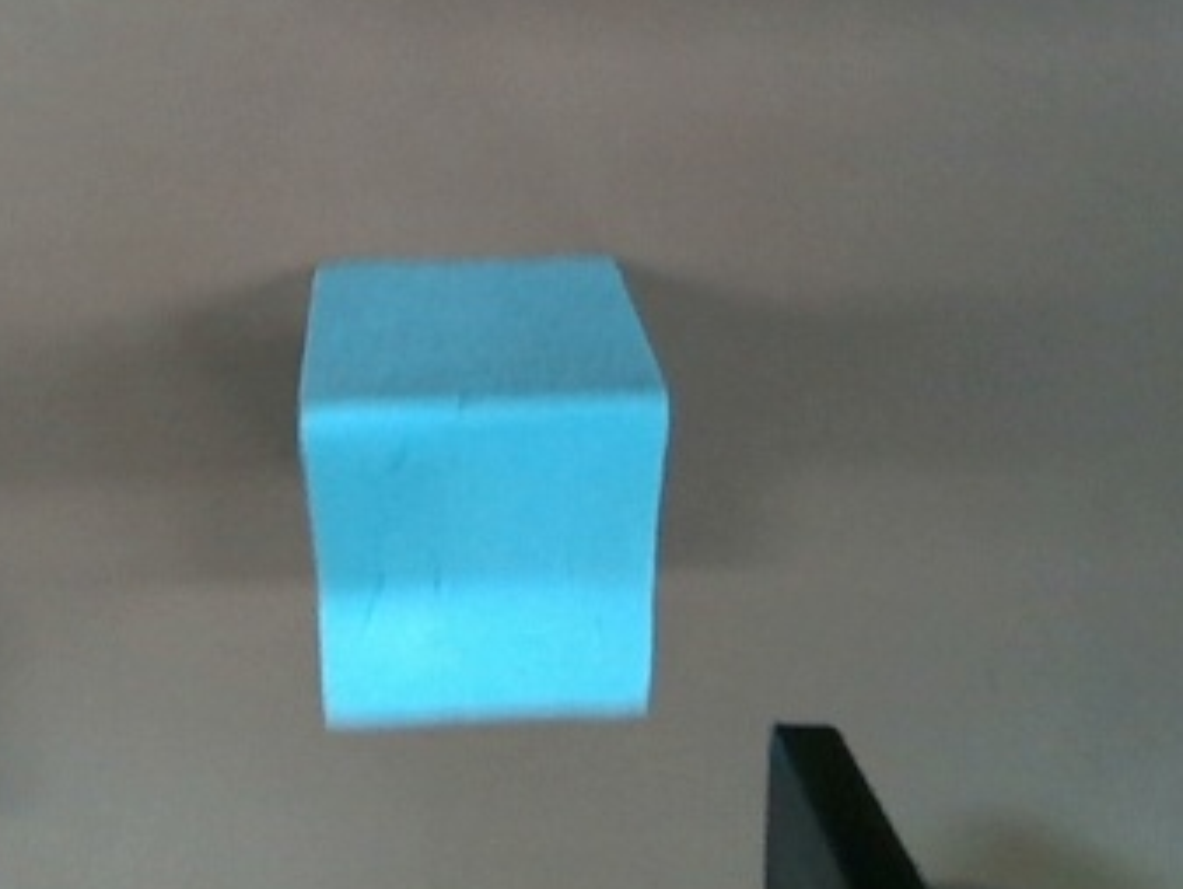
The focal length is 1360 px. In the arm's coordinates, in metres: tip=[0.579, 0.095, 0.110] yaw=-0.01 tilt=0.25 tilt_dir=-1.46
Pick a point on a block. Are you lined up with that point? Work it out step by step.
Block: at (481, 397)
Going straight down, the gripper lands at: (387, 499)
Gap right in the picture ≈ 0.016 m
Gap up in the picture ≈ 0.016 m
Picture right, in the arm's axes = (cos(yaw), sin(yaw)) = (cos(-0.01), sin(-0.01)) = (1.000, -0.010)
Picture up, in the arm's axes = (-sin(yaw), cos(yaw)) = (0.010, 1.000)
Move = gap right * picture right + gap up * picture up = 0.016 * (1.000, -0.010) + 0.016 * (0.010, 1.000) = (0.016, 0.016) m
Target = tip + move = (0.579, 0.095) + (0.016, 0.016) = (0.595, 0.111) m
Length of the move = sqrt(0.016^2 + 0.016^2) = 0.023 m
Lined up (within 0.02 m)? 0.023 >= 0.02, so no
